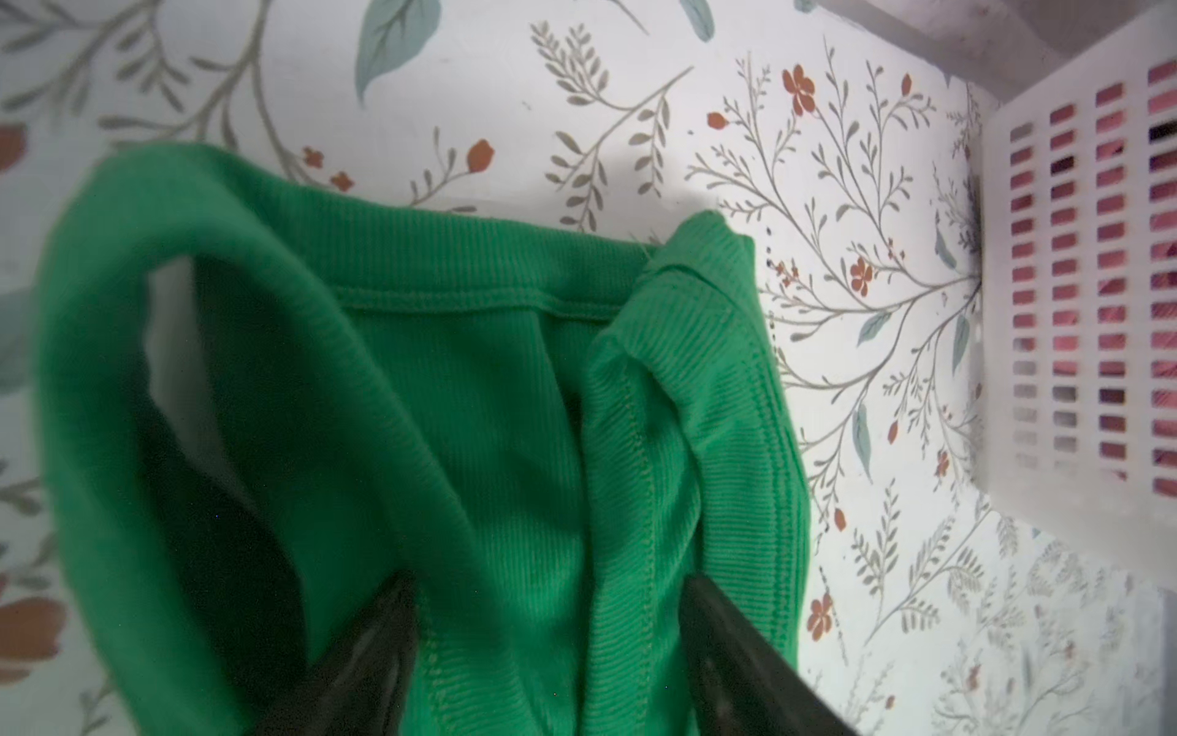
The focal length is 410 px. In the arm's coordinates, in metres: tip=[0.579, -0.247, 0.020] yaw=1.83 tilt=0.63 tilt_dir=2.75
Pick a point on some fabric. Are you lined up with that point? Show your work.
Fabric: pixel (500, 405)
Spot straight below the gripper: (535, 584)
Error right in the image: about -0.008 m
Error up in the image: about 0.041 m
Image right, in the arm's axes = (cos(yaw), sin(yaw)) = (cos(1.83), sin(1.83)) = (-0.256, 0.967)
Image up, in the arm's axes = (-sin(yaw), cos(yaw)) = (-0.967, -0.256)
Move = error right * image right + error up * image up = -0.008 * (-0.256, 0.967) + 0.041 * (-0.967, -0.256) = (-0.038, -0.018) m
Goal = tip + move = (0.579, -0.247) + (-0.038, -0.018) = (0.541, -0.265) m
Length of the move = sqrt((-0.038)^2 + (-0.018)^2) = 0.042 m
Lined up (within 0.02 m)? 0.042 >= 0.02, so no
